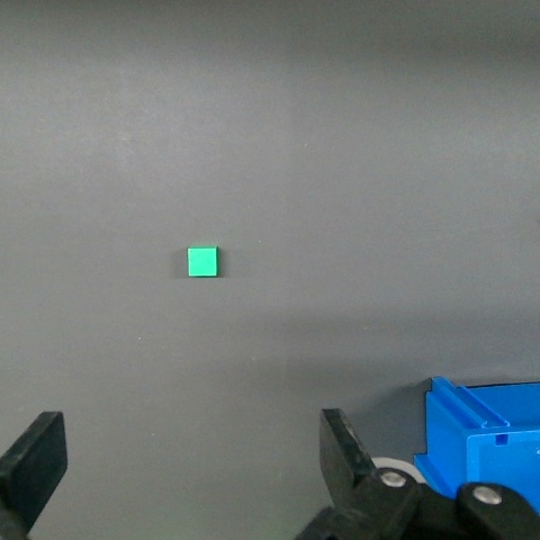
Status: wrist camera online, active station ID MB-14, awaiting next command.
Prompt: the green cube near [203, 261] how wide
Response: About 0.037 meters, judging by the image.

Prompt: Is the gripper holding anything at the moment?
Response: No, there is nothing between the gripper's fingers.

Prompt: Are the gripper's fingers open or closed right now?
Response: The gripper's fingers are open, with a wide gap between them.

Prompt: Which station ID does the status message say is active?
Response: The active station ID is MB-14.

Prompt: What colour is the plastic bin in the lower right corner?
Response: The plastic bin is bright blue.

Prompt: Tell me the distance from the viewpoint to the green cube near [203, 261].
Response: Roughly 0.553 meters from the viewpoint.

